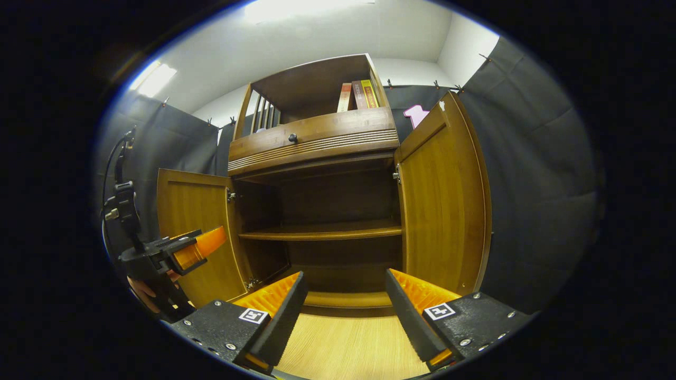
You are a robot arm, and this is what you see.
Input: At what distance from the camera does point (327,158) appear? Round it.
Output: 46 centimetres.
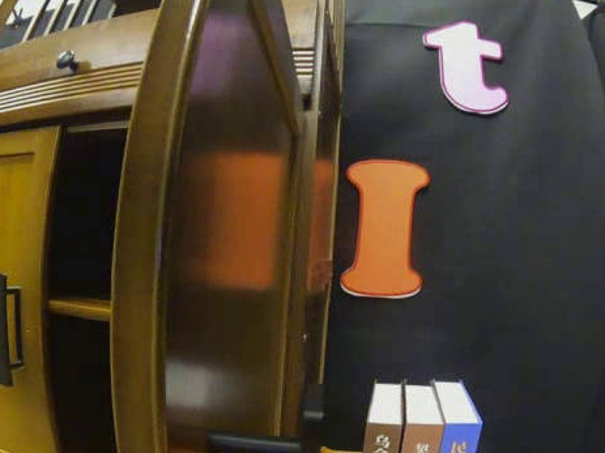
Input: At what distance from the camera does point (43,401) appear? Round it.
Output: 39 centimetres.
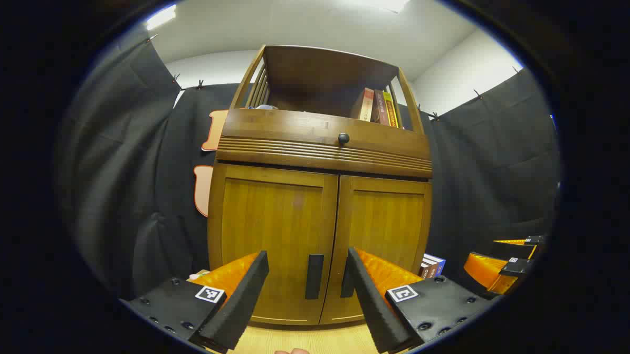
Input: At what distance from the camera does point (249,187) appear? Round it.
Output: 32 centimetres.
